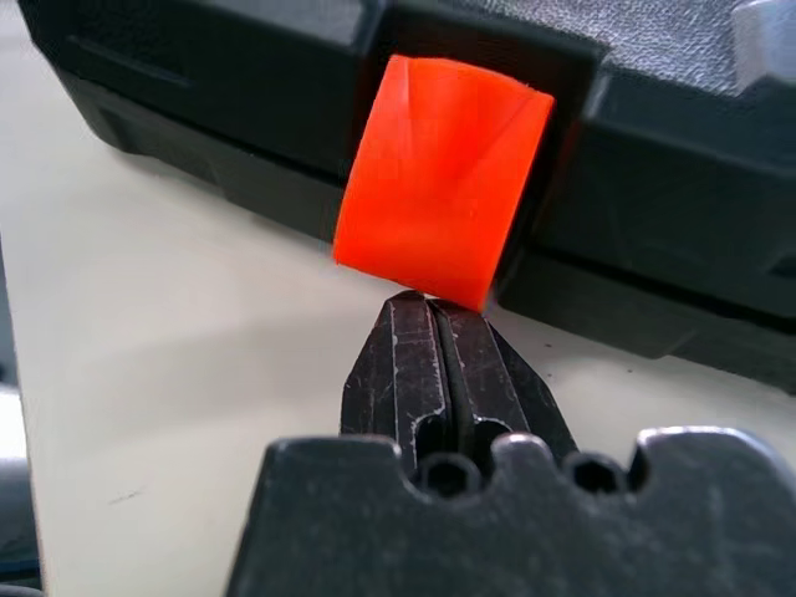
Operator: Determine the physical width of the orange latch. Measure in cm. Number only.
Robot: 2.8
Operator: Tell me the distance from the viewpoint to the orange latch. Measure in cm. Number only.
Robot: 8.1
